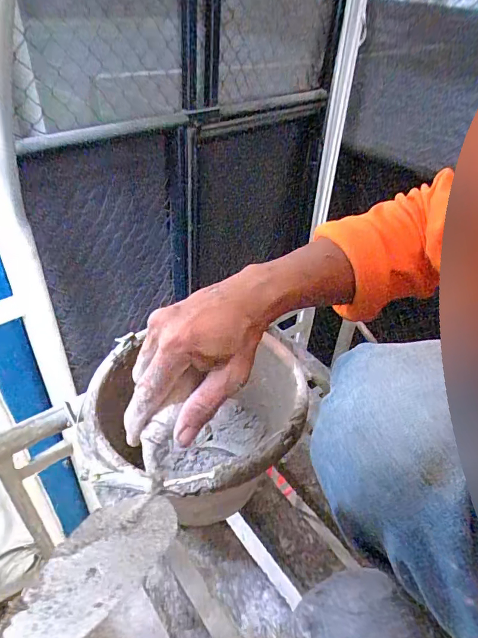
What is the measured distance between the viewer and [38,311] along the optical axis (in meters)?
1.286

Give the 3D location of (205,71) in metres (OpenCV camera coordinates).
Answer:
(-0.107, -0.789, 1.348)

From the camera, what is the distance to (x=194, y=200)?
5.946 feet

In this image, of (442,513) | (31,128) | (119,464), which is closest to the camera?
(442,513)

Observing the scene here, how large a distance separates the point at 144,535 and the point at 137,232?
1.569 m

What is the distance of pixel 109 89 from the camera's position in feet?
4.635

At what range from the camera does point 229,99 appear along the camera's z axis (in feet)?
5.337

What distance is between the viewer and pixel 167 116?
1549 mm

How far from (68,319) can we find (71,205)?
1.611ft

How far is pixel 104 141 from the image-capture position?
1374 millimetres

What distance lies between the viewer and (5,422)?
151.6 cm

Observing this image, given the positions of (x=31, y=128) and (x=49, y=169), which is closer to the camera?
(x=31, y=128)

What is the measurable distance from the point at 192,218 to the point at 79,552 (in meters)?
1.681

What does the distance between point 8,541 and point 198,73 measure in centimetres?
216.3

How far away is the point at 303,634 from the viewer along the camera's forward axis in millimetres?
471

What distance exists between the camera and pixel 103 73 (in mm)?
1359

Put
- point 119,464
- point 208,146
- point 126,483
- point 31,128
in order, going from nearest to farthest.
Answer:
point 126,483 → point 119,464 → point 31,128 → point 208,146

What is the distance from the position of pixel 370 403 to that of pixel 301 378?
34.4 centimetres

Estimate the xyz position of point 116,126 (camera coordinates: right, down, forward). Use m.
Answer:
(-0.420, -0.661, 1.450)

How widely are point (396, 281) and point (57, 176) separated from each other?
1314mm

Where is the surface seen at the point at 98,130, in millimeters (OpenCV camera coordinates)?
(-466, -626, 1404)

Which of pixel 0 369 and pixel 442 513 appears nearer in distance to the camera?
pixel 442 513
